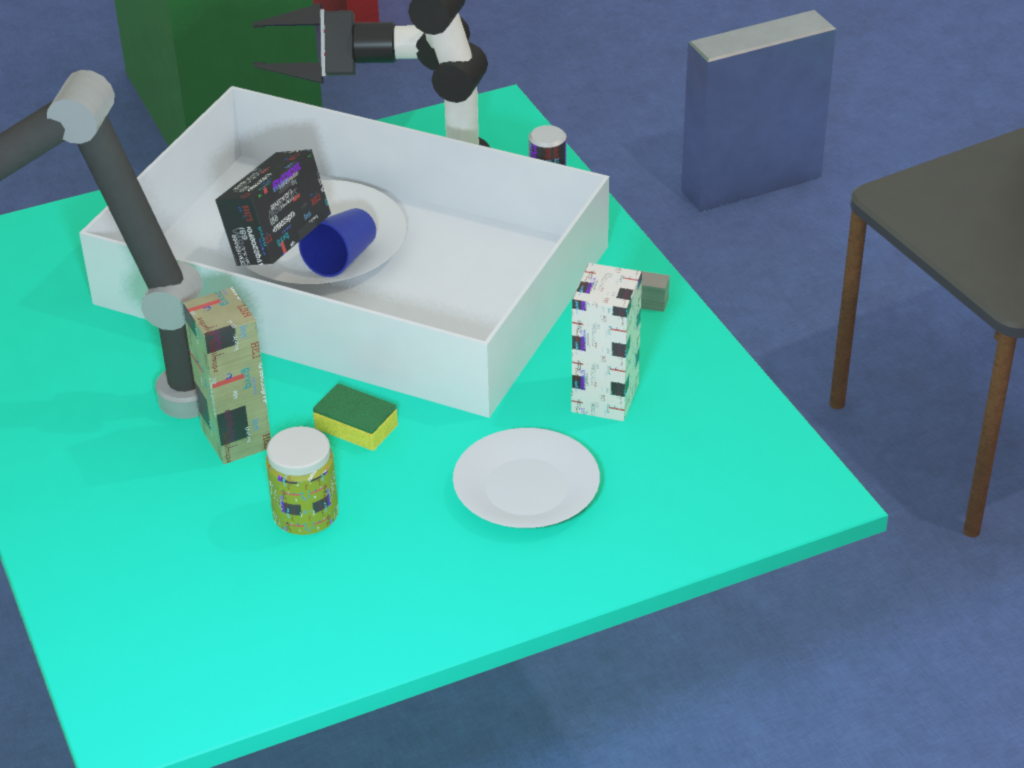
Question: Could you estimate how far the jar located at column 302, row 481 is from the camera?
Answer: Seen from the camera, the jar located at column 302, row 481 lies at a depth of 233 centimetres.

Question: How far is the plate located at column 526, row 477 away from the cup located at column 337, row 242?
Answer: distance from the plate located at column 526, row 477 to the cup located at column 337, row 242 is roughly 54 centimetres

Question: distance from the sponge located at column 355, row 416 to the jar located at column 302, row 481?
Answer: The vector from the sponge located at column 355, row 416 to the jar located at column 302, row 481 has a length of 20 centimetres.

